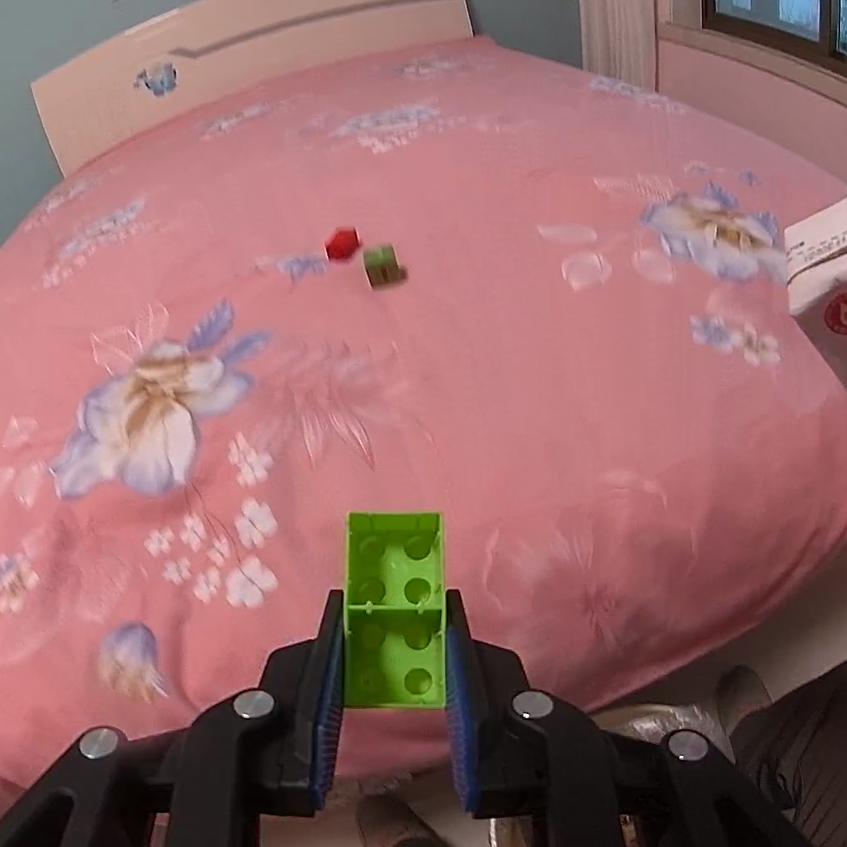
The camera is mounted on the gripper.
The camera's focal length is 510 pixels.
Camera depth of the cream headboard at x=195, y=71 relative to the red block at x=344, y=245: farther.
Toward the red block at x=344, y=245, the green block at x=395, y=551 must move in the image in this vertical direction: up.
In the frame, the green block at x=395, y=551 relative to the cream headboard at x=195, y=71 is on the right.
toward the green block at x=395, y=551, the camera-relative depth direction for the red block at x=344, y=245: closer
Horizontal move in the image needed to bring the red block at x=344, y=245 to the cream headboard at x=195, y=71: left.
Looking at the image, the cream headboard at x=195, y=71 is positioned relative to the green block at x=395, y=551 in this vertical direction: up.
